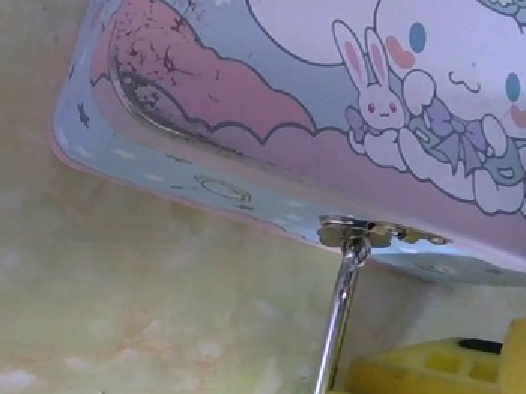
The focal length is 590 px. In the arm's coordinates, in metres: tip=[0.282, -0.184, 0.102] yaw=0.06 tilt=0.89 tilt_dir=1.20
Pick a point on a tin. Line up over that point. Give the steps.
Tin: at (227, 50)
Where the gripper would land: (80, 297)
Gap right in the picture ~ 0.007 m
Gap up in the picture ~ 0.050 m
Picture right, in the arm's axes = (cos(yaw), sin(yaw)) = (cos(0.06), sin(0.06)) = (0.998, 0.060)
Picture up, in the arm's axes = (-sin(yaw), cos(yaw)) = (-0.060, 0.998)
Move = gap right * picture right + gap up * picture up = 0.007 * (0.998, 0.060) + 0.050 * (-0.060, 0.998) = (0.004, 0.050) m
Target = tip + move = (0.282, -0.184) + (0.004, 0.050) = (0.286, -0.134) m
Distance to move = sqrt(0.004**2 + 0.050**2) = 0.050 m
Lined up already (within 0.02 m)? 0.050 >= 0.02, so no
